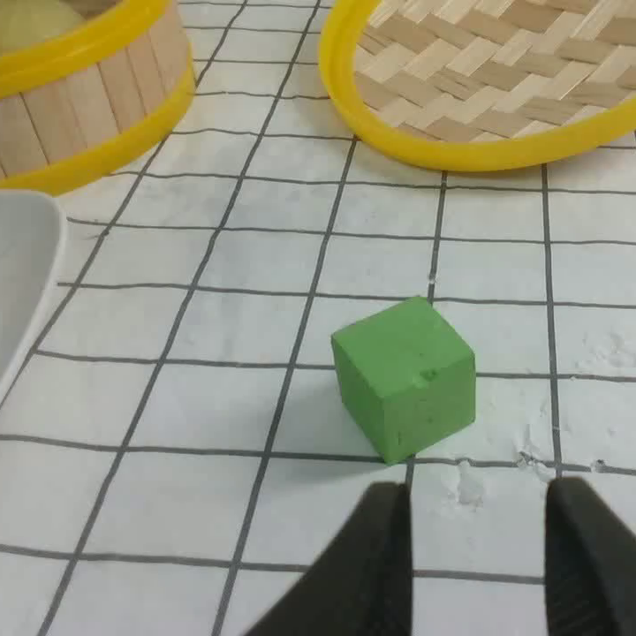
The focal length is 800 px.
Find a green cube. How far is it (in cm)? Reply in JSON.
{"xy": [405, 378], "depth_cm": 22.6}
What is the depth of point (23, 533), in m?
0.232
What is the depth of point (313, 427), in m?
0.257
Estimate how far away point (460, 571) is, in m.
0.220
